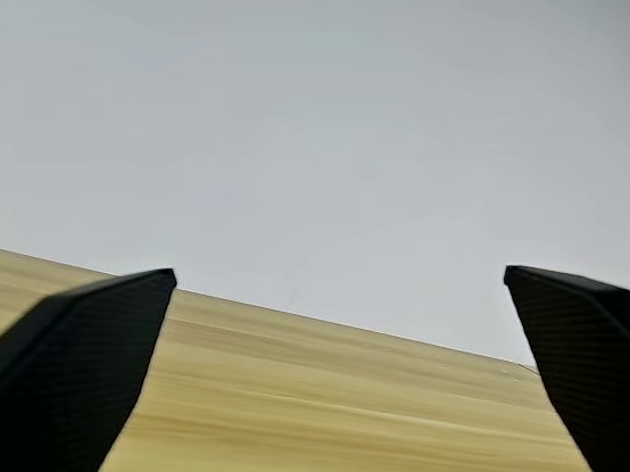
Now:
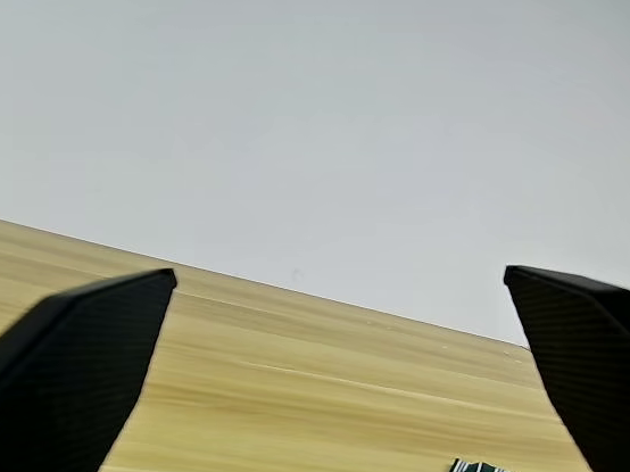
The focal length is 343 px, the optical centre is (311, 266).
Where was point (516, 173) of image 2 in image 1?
[506, 194]
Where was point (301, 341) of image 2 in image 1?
[298, 366]
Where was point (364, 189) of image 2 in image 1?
[357, 212]
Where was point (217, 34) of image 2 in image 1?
[212, 70]
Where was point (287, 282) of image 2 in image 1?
[283, 305]
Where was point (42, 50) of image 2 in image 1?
[43, 87]
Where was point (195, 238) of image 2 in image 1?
[191, 263]
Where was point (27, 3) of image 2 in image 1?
[29, 43]
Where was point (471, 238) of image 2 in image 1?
[464, 258]
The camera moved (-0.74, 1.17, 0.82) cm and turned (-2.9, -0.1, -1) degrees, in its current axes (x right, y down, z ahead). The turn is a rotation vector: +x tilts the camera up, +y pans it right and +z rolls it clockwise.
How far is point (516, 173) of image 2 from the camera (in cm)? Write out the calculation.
Same point in image 1: (506, 194)
Lens distortion: small
With the camera's turn undone = (506, 194) rotated by (2.9, 0.1, 1) degrees = (510, 179)
Shift in x = 510 - 516 = -6 px, too small to triangulate
Estimated depth ≈ 74.0 cm
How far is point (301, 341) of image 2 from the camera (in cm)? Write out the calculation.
Same point in image 1: (298, 366)
Lens distortion: small
With the camera's turn undone = (298, 366) rotated by (2.9, 0.1, 1) degrees = (297, 347)
Shift in y = 347 - 341 = 6 px, too small to triangulate
Estimated depth ≈ 57.0 cm
